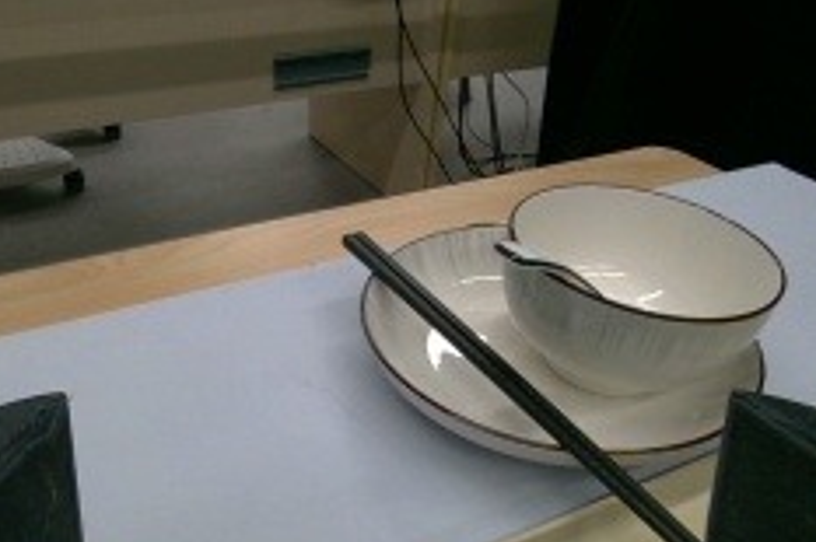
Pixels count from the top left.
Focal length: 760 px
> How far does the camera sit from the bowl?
28.7cm.
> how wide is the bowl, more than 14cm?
No.
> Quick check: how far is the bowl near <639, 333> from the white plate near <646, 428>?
5.7cm.
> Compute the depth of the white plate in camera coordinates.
32.5cm.
